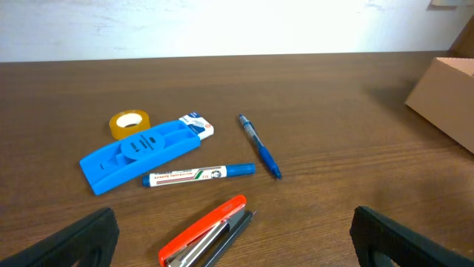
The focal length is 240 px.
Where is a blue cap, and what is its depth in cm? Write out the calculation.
Pixel: (238, 170)
Endpoints: (227, 171), (255, 168)
Size in pixels = √((255 - 227)² + (171 - 168)²) = 28 px
True size ≈ 3.7 cm
Distance = focal length · true size / size in pixels = 240 · 3.7 / 28 = 31.7 cm
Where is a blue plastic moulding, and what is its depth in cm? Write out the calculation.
Pixel: (134, 155)
Endpoints: (87, 177), (205, 121)
Size in pixels = √((205 - 87)² + (177 - 121)²) = 131 px
True size ≈ 17.1 cm
Distance = focal length · true size / size in pixels = 240 · 17.1 / 131 = 31.3 cm
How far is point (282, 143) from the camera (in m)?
0.377
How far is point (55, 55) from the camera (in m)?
0.518
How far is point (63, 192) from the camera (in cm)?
27.5
